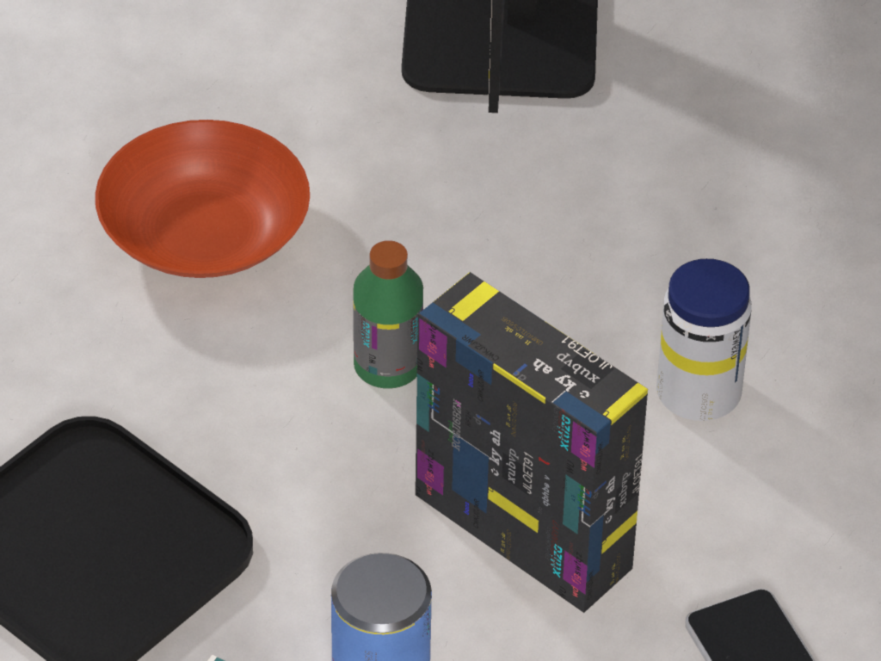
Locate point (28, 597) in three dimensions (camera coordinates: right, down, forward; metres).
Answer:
(-0.316, 0.205, 2.824)

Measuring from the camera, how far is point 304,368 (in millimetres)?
2990

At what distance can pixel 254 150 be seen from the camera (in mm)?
3117

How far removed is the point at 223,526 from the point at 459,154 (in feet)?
1.494

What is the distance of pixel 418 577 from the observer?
106.59 inches

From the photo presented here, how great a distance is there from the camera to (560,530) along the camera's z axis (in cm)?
278.0

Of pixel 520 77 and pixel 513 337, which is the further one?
pixel 520 77

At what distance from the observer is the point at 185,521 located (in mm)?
2877

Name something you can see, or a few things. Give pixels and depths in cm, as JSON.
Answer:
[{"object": "bowl", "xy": [202, 198], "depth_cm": 311.2}, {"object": "box", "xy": [528, 441], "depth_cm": 273.8}]

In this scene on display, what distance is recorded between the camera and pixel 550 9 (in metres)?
3.266

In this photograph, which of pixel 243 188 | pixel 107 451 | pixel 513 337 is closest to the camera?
pixel 513 337

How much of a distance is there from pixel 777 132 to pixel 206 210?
1.641 feet

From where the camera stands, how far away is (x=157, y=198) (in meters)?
3.108

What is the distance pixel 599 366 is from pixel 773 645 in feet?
0.878

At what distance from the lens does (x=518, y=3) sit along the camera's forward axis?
323.4 cm

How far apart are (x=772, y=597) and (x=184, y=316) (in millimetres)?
551

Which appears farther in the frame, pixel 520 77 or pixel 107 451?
pixel 520 77

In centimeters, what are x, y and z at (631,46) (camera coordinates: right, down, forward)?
(16.9, -25.1, 325.1)
